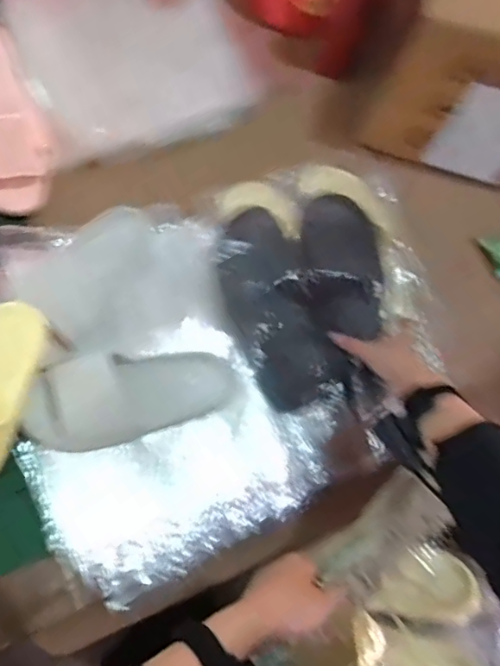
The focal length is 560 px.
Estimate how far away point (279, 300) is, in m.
0.653
